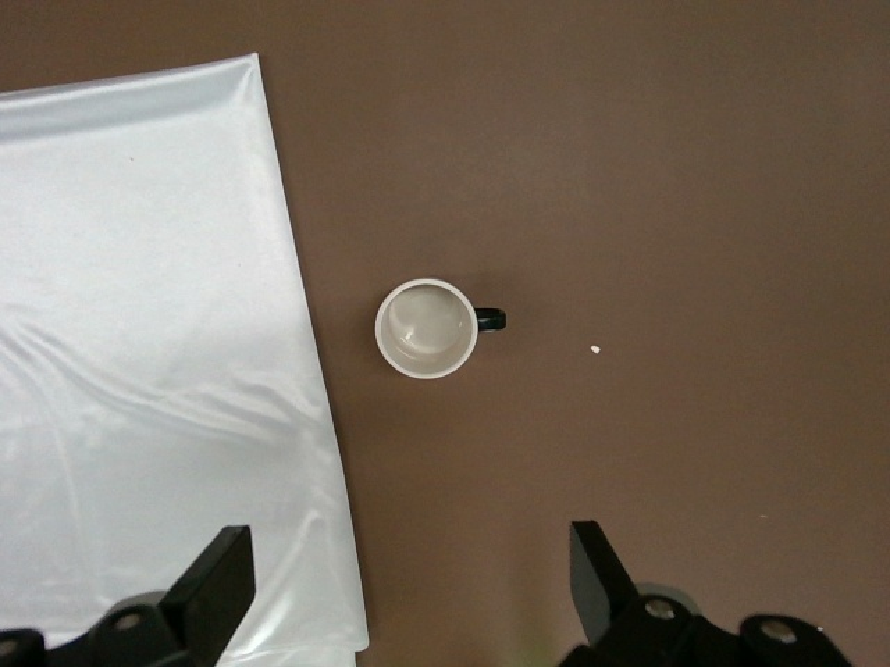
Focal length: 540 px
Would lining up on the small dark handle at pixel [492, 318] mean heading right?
yes

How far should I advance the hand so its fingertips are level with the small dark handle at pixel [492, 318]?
around 362 mm

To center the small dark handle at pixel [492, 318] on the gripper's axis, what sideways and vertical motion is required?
right: 57 mm; up: 34 mm

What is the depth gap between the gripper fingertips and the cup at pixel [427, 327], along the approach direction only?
around 427 mm

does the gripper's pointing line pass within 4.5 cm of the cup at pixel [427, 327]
yes

